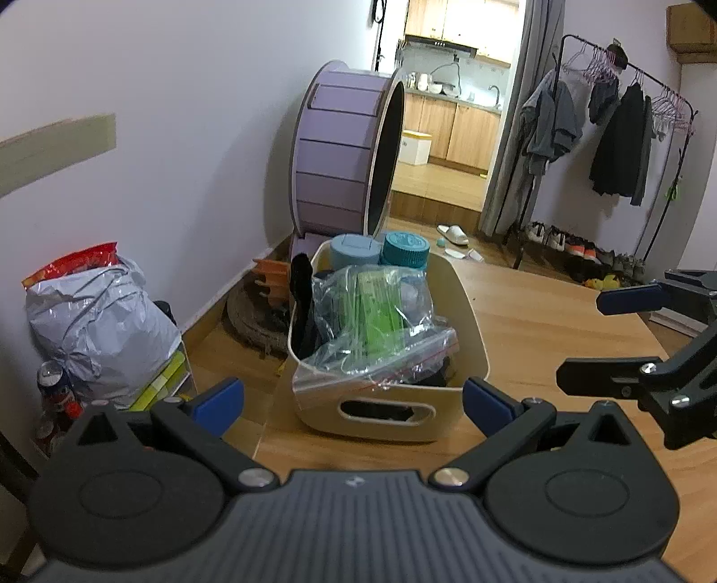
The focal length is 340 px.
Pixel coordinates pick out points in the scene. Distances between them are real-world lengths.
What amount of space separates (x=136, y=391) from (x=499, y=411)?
0.62 metres

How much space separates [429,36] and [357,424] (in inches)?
154.25

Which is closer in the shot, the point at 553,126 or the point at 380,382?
the point at 380,382

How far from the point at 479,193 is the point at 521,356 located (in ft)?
8.10

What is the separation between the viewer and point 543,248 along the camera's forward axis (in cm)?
205.6

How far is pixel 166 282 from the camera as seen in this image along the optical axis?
2.501ft

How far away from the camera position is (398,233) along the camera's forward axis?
0.32 metres

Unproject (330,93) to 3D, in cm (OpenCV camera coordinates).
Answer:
(-7.9, -70.0, 96.9)

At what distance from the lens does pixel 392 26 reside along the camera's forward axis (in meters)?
2.17

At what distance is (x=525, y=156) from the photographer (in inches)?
61.42

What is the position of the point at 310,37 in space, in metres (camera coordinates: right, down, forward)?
(-0.177, -1.067, 1.033)

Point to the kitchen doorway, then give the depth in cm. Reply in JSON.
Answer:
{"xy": [466, 54], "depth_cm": 284.1}

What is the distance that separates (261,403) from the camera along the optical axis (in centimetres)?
85.9

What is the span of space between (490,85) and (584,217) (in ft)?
7.41

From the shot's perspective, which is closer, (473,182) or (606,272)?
(606,272)

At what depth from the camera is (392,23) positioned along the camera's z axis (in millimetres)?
2162

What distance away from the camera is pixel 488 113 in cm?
281.1

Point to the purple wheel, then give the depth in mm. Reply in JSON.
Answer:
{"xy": [345, 148], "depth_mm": 988}

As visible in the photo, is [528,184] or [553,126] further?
[528,184]
